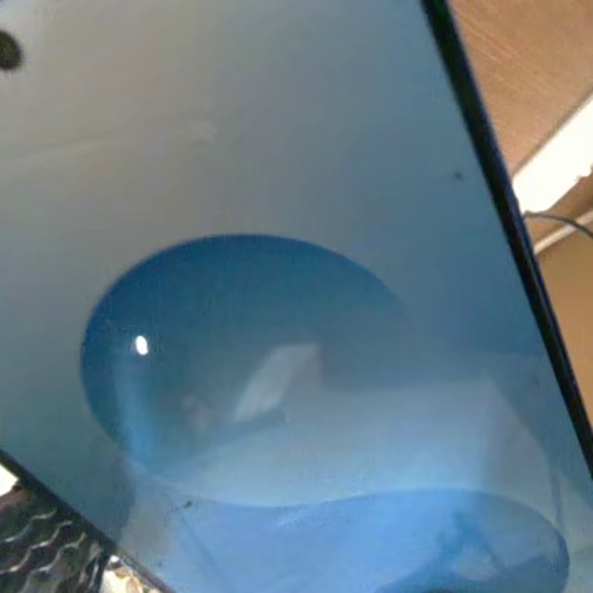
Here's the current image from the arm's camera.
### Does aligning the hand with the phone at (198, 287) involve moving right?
no

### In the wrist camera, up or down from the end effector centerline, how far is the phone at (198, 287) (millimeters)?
up by 45 mm

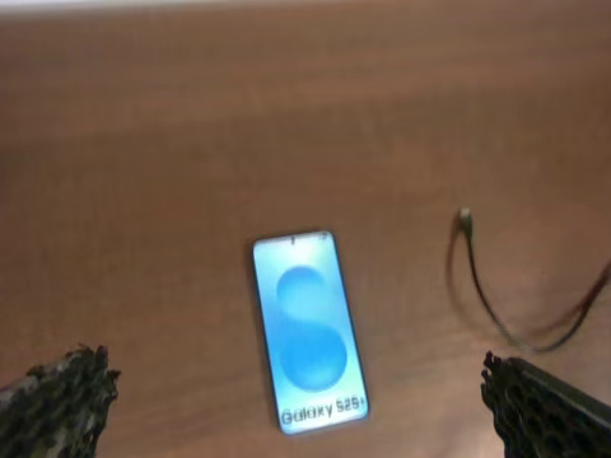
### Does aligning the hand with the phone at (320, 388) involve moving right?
yes

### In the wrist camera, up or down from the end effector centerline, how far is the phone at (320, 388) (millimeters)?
down by 192 mm

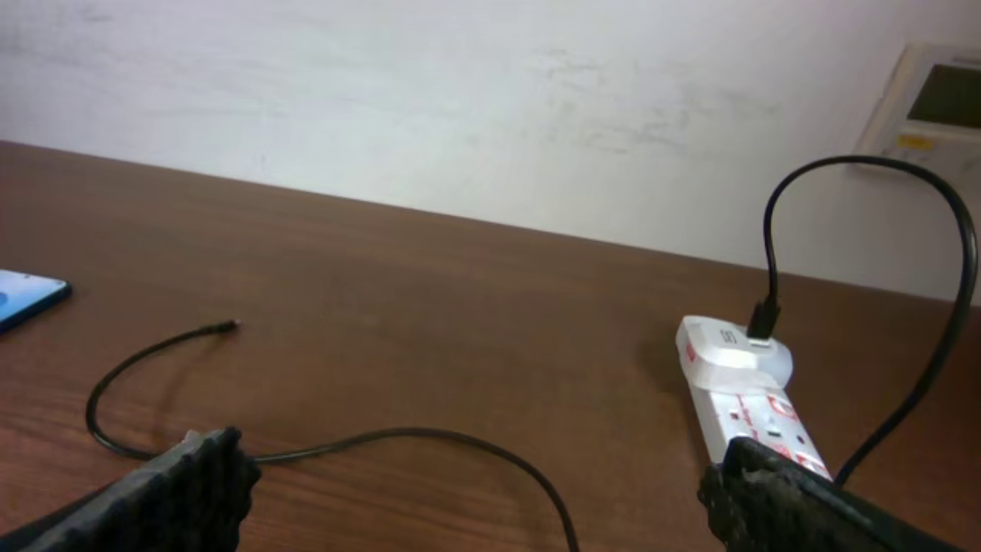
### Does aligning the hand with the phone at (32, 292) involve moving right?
no

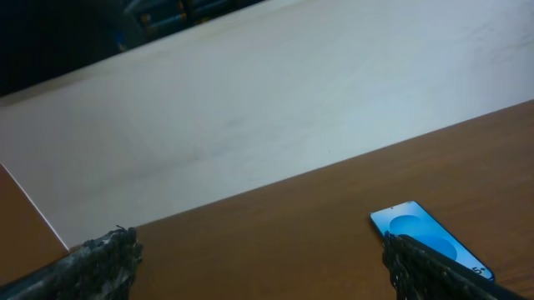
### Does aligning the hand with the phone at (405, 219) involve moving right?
yes

